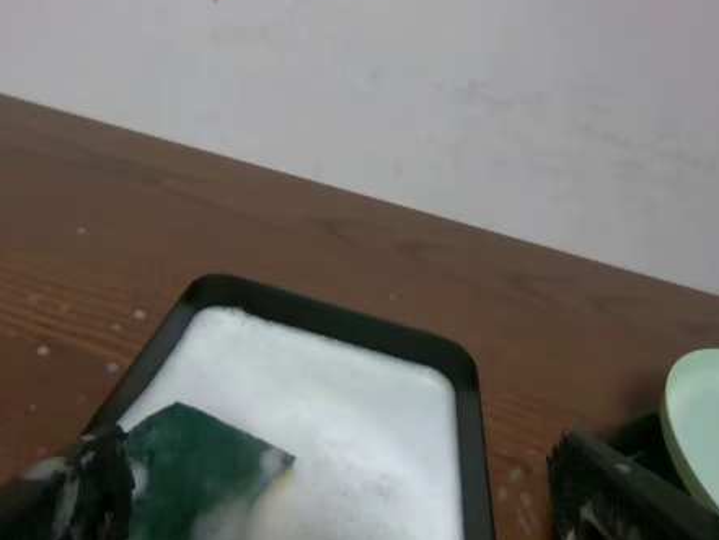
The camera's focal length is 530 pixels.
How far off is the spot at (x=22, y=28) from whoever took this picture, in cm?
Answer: Around 54.3 cm
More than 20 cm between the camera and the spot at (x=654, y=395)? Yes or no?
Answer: Yes
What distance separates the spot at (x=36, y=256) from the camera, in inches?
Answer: Around 14.6 in
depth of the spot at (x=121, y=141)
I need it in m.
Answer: Around 0.563 m
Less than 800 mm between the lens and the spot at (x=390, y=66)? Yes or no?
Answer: Yes
